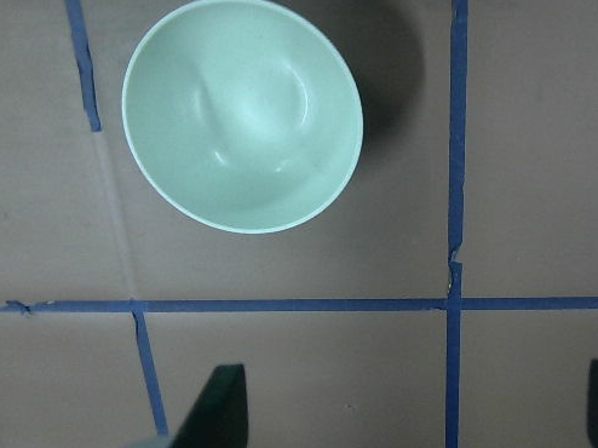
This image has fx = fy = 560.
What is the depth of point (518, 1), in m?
0.33
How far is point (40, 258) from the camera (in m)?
0.41
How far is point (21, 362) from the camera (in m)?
0.45
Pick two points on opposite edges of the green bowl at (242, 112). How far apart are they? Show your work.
Real size ≈ 13.4 cm
Edge pixels: (122, 115), (361, 115)
Size in pixels = 361 - 122 = 239 px
